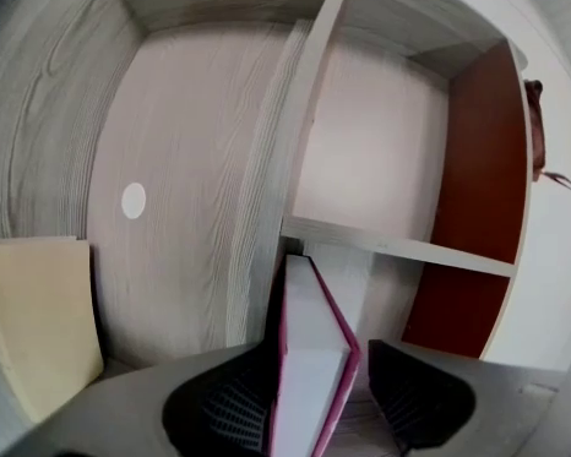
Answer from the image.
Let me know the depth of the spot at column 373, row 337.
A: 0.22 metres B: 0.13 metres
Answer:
A: 0.22 metres
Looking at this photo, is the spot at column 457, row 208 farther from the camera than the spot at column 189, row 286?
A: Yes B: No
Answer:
B: No
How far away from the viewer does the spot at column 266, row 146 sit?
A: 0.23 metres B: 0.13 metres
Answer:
A: 0.23 metres
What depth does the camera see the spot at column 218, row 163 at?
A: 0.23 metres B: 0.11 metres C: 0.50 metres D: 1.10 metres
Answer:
A: 0.23 metres
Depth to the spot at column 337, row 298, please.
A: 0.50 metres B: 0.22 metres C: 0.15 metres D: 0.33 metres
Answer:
B: 0.22 metres
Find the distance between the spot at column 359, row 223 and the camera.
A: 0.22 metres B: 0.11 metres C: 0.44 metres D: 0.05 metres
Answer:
A: 0.22 metres
